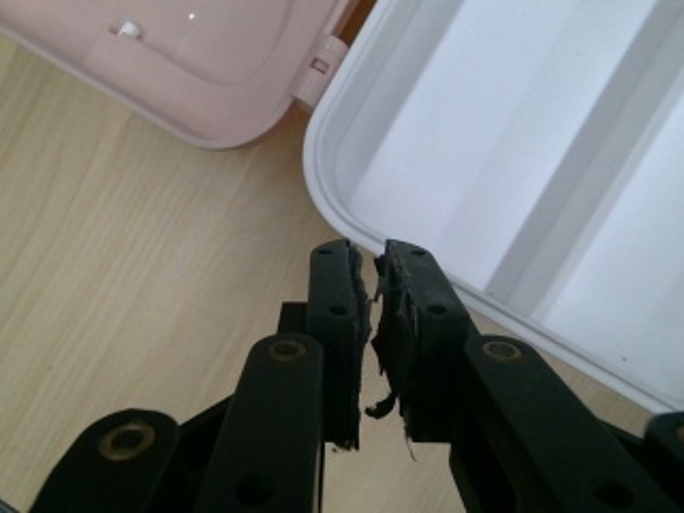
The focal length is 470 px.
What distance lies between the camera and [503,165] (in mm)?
149

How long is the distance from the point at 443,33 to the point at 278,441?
5.49 inches

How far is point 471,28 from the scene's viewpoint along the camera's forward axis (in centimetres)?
14.9

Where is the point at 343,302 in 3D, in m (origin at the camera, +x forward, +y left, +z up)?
(0.085, 0.000, -0.008)

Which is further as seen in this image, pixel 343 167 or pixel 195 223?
pixel 195 223

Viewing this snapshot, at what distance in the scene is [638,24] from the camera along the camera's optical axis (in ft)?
0.474

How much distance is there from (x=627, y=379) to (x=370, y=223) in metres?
0.095

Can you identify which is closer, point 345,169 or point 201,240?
point 345,169

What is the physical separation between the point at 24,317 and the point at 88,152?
108mm

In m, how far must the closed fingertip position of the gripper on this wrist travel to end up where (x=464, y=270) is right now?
0.051

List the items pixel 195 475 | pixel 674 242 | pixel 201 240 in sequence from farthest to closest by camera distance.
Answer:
1. pixel 201 240
2. pixel 674 242
3. pixel 195 475

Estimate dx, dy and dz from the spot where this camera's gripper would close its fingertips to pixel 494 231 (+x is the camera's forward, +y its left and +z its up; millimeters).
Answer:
(37, -43, 15)

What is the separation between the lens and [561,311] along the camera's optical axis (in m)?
0.150

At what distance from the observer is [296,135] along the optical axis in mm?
260

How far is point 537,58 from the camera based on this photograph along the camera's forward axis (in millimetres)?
147

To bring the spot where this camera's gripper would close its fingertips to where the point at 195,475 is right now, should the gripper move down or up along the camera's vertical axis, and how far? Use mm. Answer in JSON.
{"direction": "down", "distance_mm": 22}

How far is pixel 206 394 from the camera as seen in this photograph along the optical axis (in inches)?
10.53

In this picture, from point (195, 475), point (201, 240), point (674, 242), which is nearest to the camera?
point (195, 475)

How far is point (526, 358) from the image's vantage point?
0.072 metres

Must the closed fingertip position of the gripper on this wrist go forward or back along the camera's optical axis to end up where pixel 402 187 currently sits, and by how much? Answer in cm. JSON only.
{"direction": "forward", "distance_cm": 3.9}

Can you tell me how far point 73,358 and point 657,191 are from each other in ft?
0.984

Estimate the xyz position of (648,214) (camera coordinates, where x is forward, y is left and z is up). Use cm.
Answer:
(14.6, -9.5, 1.3)

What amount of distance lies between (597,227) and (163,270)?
221 mm

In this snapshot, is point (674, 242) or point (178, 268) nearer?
point (674, 242)

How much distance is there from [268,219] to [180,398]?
0.385 ft

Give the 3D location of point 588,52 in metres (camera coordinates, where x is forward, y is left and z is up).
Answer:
(0.146, -0.077, 0.064)

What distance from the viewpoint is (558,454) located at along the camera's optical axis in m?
0.053
